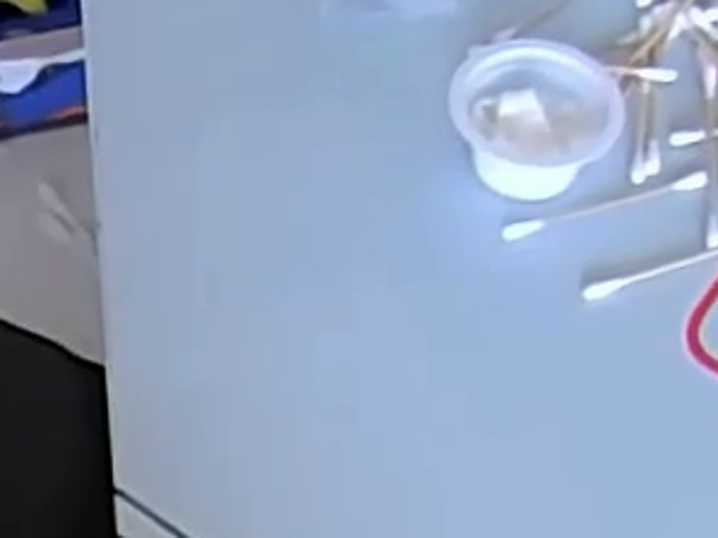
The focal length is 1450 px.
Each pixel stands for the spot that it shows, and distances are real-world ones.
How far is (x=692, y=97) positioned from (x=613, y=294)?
86 millimetres

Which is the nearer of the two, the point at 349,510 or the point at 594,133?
the point at 349,510

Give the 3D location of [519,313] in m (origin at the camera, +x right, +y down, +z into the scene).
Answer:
(0.050, 0.014, 0.451)

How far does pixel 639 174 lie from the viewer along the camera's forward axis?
18.80 inches

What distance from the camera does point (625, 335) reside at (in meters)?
0.45

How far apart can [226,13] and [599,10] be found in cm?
13.4

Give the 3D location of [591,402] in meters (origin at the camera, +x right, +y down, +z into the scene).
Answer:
(0.069, 0.040, 0.433)

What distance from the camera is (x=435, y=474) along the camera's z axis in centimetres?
42.1

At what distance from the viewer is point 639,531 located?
41.1cm

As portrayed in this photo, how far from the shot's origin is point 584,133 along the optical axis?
460mm

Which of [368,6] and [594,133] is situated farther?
[368,6]

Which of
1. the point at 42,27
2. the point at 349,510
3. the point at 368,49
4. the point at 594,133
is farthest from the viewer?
the point at 42,27

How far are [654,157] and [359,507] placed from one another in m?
0.16

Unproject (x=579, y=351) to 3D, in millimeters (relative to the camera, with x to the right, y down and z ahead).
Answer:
(67, 25, 442)

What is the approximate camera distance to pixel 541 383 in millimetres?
437

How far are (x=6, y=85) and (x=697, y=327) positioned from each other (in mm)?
702

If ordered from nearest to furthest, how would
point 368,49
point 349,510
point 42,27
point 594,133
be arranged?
1. point 349,510
2. point 594,133
3. point 368,49
4. point 42,27

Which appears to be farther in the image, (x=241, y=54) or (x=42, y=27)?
(x=42, y=27)

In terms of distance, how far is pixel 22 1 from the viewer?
1011mm

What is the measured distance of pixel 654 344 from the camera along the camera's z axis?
0.44 meters

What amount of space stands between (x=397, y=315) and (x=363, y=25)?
115 mm

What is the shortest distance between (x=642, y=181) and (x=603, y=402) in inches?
3.30

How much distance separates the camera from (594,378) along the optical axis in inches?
17.22
